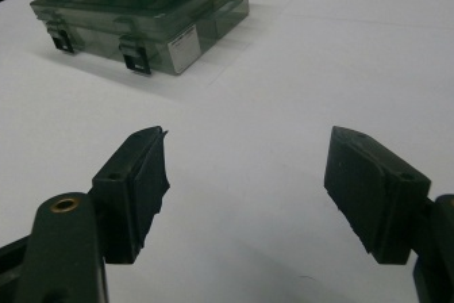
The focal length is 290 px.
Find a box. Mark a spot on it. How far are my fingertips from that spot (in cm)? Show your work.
Where the fingertips would meet: pixel (245, 163), depth: about 11.2 cm
Box: pixel (146, 19), depth: about 21.7 cm
Ahead = object depth - fingertip depth = 21.7 - 11.2 = 10.5 cm
Right of the fingertips: about -6.5 cm
Down from the fingertips: about -9.9 cm
Total distance = sqrt(ahead^2 + right^2 + down^2) = sqrt(10.5^2 + (-6.5)^2 + (-9.9)^2) = 15.8 cm
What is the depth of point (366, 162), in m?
0.08
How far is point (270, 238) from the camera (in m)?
0.14
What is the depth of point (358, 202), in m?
0.09
